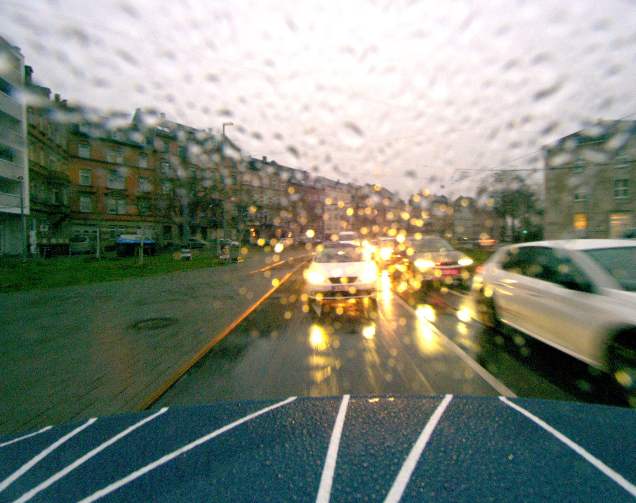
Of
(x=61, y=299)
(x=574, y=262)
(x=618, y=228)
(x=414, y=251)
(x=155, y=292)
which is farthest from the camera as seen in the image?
(x=618, y=228)

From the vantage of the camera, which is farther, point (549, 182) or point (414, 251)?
point (549, 182)

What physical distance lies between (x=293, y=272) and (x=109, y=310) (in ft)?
30.2

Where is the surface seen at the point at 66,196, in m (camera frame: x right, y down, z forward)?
(-28.88, -6.49, 38.23)

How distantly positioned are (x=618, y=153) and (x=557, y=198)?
7.88 m

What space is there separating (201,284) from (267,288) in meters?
2.49

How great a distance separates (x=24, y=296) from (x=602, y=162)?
158ft

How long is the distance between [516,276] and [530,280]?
0.39m

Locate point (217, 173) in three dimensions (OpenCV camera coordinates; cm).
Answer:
(-1840, -1472, 5884)

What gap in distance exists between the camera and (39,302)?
8215 mm

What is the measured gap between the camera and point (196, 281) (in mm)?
12066

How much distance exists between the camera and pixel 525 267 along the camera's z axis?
3947mm

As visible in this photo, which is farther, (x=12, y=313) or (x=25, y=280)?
(x=25, y=280)

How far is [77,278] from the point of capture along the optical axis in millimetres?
13554

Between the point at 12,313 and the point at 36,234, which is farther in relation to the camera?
the point at 36,234

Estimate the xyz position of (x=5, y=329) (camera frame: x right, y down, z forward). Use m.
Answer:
(-5.45, 1.36, 5.99)

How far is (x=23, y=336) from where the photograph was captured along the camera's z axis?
5555mm

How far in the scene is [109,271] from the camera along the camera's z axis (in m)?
15.6

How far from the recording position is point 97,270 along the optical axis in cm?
1652

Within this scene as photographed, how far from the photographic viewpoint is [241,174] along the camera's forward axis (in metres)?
62.7

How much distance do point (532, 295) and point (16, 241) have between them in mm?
40700

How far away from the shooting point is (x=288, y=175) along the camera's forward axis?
7280 cm

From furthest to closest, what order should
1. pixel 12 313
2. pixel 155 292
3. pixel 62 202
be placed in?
pixel 62 202, pixel 155 292, pixel 12 313
